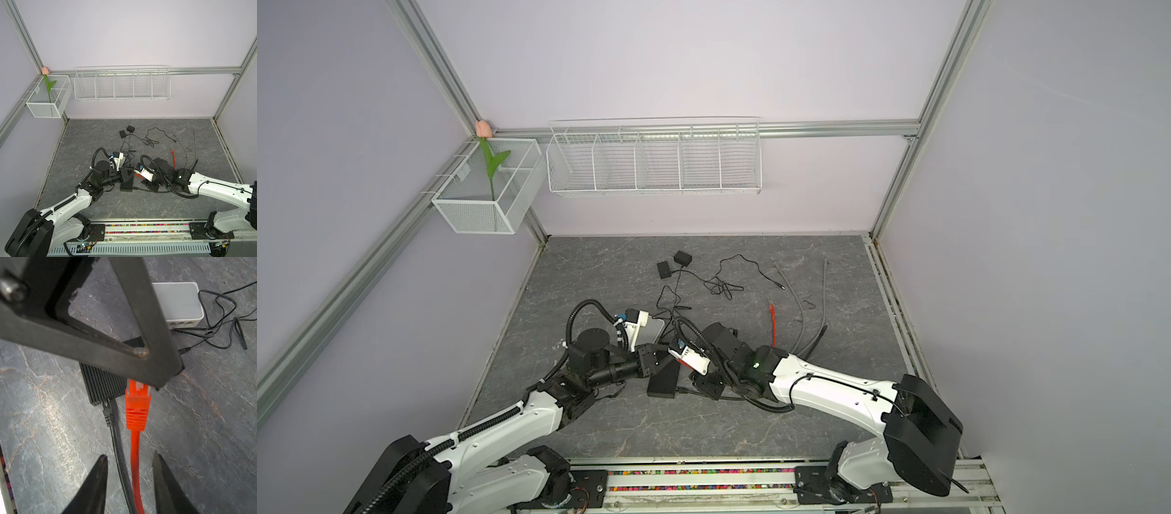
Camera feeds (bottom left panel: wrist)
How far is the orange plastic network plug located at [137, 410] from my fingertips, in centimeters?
about 4.0 centimeters

